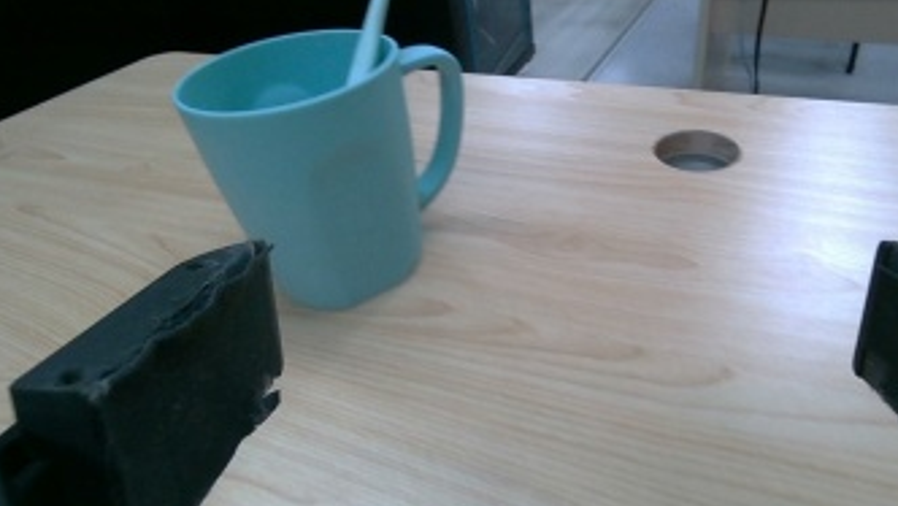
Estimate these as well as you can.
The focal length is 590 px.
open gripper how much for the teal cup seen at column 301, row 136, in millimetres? ~113 mm
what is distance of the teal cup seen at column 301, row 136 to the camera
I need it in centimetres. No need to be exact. ~20 cm
